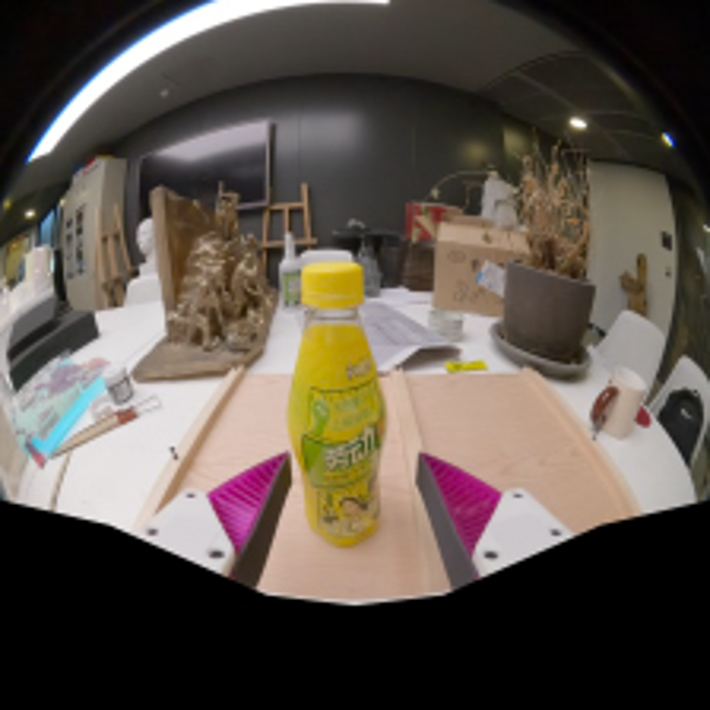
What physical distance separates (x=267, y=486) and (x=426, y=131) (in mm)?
2874

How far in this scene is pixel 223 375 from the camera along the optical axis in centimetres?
47.4

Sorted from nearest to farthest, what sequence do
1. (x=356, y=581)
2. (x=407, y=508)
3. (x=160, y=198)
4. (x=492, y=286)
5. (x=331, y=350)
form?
(x=331, y=350)
(x=356, y=581)
(x=407, y=508)
(x=160, y=198)
(x=492, y=286)

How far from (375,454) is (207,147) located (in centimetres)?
288.3

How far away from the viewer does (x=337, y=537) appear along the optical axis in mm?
191

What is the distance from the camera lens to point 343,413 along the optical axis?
143mm

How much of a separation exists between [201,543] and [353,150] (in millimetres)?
2658

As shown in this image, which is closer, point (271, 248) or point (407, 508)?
point (407, 508)

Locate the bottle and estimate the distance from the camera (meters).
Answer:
(337, 407), 0.142 meters

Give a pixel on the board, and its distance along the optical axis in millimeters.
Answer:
(524, 445), 307 millimeters

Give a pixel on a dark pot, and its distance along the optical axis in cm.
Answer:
(546, 312), 43.4 cm

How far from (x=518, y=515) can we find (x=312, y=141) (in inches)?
106.15

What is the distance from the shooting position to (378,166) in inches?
80.56

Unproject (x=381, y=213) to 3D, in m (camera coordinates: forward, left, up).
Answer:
(2.243, -0.236, 1.248)

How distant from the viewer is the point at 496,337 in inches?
21.35

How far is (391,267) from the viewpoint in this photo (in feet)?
7.02

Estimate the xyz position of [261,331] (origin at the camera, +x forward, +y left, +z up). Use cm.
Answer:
(57.6, 20.3, 5.0)

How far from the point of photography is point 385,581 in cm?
16.9

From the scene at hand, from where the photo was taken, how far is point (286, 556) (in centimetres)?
18.9

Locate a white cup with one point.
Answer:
[629,400]

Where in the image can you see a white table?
(112, 470)

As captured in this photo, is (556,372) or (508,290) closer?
(556,372)
